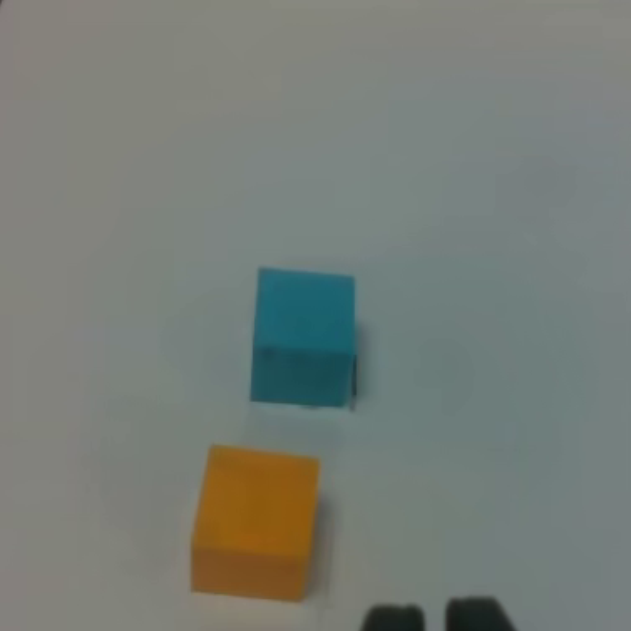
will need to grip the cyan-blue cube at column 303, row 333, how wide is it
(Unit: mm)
41 mm.
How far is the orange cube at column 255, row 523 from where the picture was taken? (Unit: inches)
14 in.
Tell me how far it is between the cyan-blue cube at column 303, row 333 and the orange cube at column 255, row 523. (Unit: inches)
3 in.
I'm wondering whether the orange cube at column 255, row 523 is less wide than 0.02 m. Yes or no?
No.
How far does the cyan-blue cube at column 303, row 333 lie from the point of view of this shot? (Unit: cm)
40 cm.
